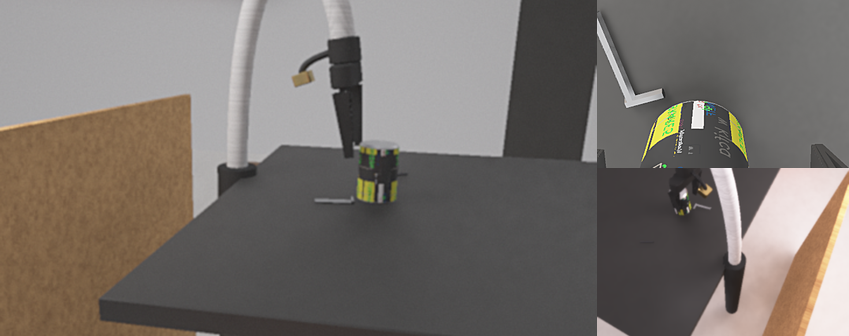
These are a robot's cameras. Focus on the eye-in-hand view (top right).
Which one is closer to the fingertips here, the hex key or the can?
the can
